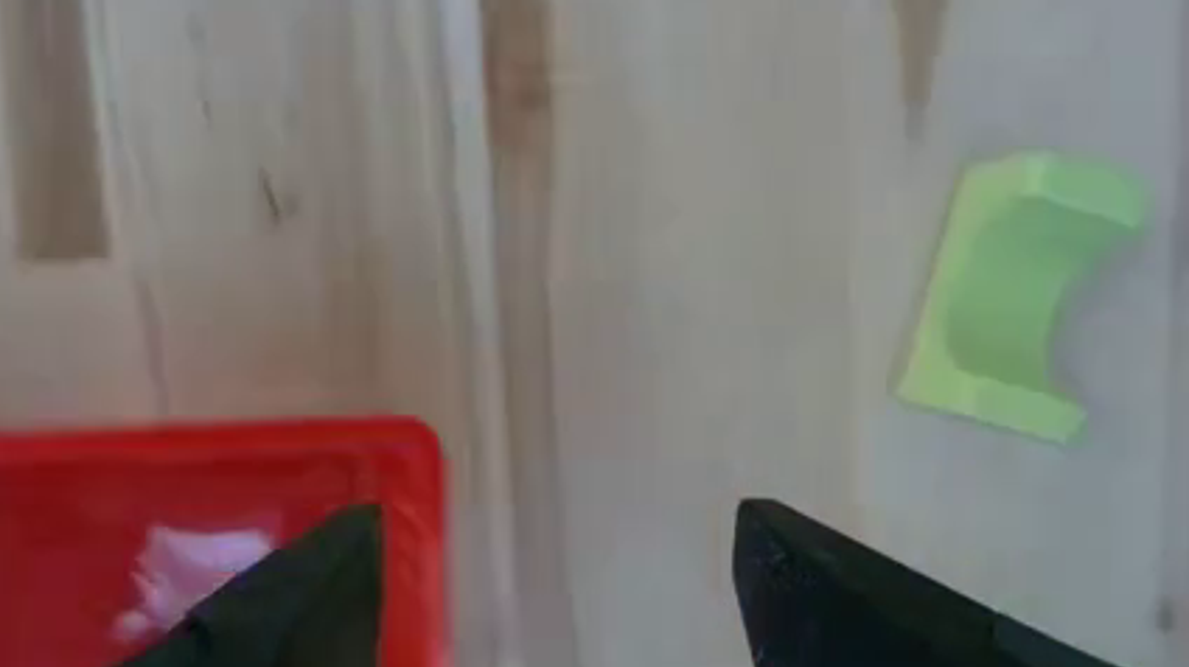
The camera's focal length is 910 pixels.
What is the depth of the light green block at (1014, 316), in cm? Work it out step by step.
Physical size ~ 6.3 cm
Edges: (983, 422), (1062, 156)
Size in pixels = sqrt((1062 - 983)**2 + (422 - 156)**2) = 277 px
Depth = focal length * physical size / size in pixels = 910 * 6.3 / 277 = 20.7 cm
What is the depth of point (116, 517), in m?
0.213
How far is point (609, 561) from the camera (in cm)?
23.2
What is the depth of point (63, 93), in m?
0.203
